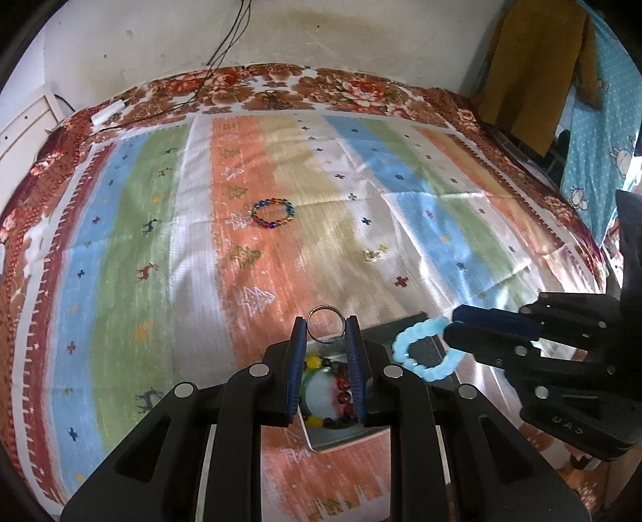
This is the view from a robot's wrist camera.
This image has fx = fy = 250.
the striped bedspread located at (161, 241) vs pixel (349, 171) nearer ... striped bedspread located at (161, 241)
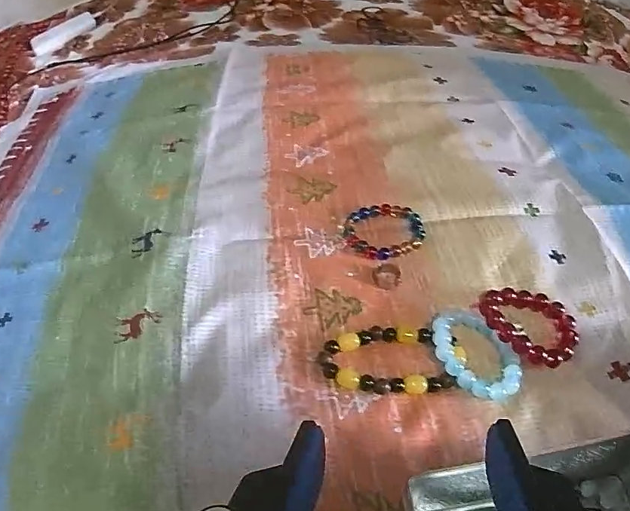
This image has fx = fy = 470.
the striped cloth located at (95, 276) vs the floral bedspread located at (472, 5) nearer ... striped cloth
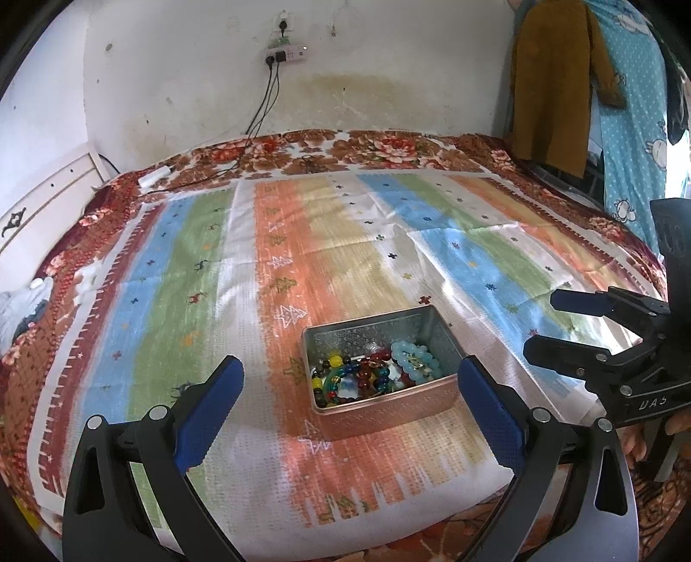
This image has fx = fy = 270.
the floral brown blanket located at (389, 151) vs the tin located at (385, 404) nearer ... tin
